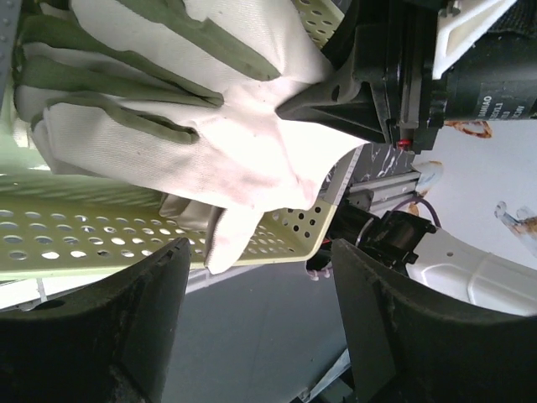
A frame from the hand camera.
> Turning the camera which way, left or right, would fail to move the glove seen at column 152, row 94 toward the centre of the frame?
right
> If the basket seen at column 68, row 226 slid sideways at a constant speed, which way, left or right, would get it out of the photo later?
right
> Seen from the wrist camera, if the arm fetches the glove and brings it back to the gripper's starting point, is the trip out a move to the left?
yes
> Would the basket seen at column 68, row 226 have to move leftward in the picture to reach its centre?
no
